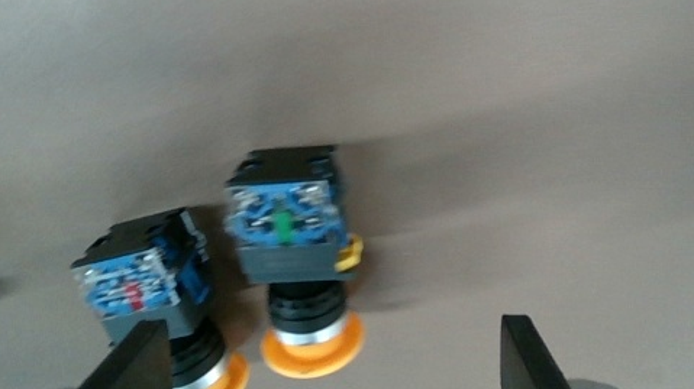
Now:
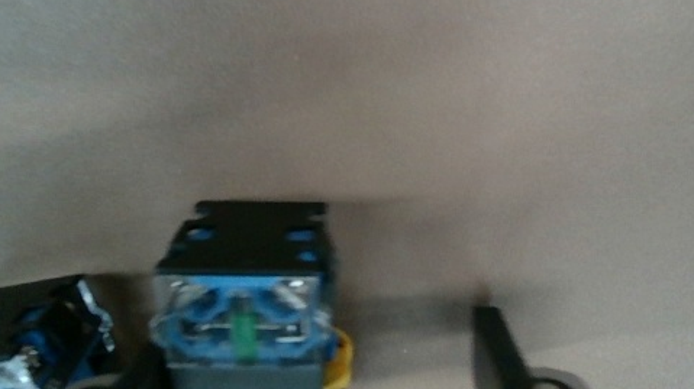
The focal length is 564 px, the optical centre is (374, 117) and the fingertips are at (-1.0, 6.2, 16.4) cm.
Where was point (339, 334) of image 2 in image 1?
[352, 234]
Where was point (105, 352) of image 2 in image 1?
[201, 262]
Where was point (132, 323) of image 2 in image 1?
[216, 239]
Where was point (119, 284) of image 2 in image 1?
[208, 213]
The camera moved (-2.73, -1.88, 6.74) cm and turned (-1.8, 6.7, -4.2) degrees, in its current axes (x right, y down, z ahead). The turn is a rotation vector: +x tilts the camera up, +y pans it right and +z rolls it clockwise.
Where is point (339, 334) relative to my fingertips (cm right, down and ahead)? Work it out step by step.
Match in image 1: (352, 234)
Lens distortion: small
Corrected for the turn = (352, 234) rotated by (1.8, -6.7, 4.2) degrees = (278, 213)
Parallax in y = 213 - 334 = -121 px
Pixels from centre = 213 - 117 = 96 px
Depth = (focal length × move down - pixels from centre × move ahead) / parallax = (564 × (-1.88) - 96 × 6.74) / (-121) = (-1060.32 - 647.04) / (-121) = -1707.36 / (-121) = 14.1 cm
Right of the camera = (x - centre x) × depth / focal length = (339 - 374) × 14.1 / 564 = -0.9 cm
Down from the camera = (y - centre y) × depth / focal length = (334 - 117) × 14.1 / 564 = 5.4 cm
From the fingertips = (right, down, depth) - fingertips = (-0.9, 5.4, 14.1) - (-1.0, 6.2, 16.4) = (0.1, -0.8, -2.3) cm
Between the fingers? yes
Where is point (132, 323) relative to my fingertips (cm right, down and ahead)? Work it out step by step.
Match in image 1: (216, 239)
Lens distortion: small
Corrected for the turn = (216, 239) rotated by (1.8, -6.7, 4.2) degrees = (135, 211)
Parallax in y = 211 - 323 = -112 px
Pixels from centre = 211 - 117 = 94 px
Depth = (focal length × move down - pixels from centre × move ahead) / parallax = (564 × (-1.88) - 94 × 6.74) / (-112) = (-1060.32 - 633.56) / (-112) = -1693.88 / (-112) = 15.1 cm
Right of the camera = (x - centre x) × depth / focal length = (132 - 374) × 15.1 / 564 = -6.5 cm
Down from the camera = (y - centre y) × depth / focal length = (323 - 117) × 15.1 / 564 = 5.5 cm
From the fingertips = (right, down, depth) - fingertips = (-6.5, 5.5, 15.1) - (-1.0, 6.2, 16.4) = (-5.5, -0.7, -1.3) cm
Between the fingers? no
